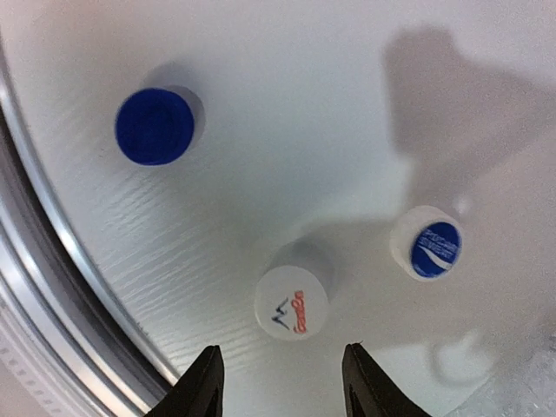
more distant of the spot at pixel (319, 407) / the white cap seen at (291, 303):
the spot at pixel (319, 407)
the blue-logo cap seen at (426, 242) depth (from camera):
11cm
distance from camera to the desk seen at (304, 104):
11cm
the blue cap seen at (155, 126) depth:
10cm
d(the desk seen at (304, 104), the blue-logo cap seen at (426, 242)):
7cm
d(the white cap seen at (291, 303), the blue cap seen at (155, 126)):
9cm
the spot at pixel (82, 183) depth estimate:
12cm
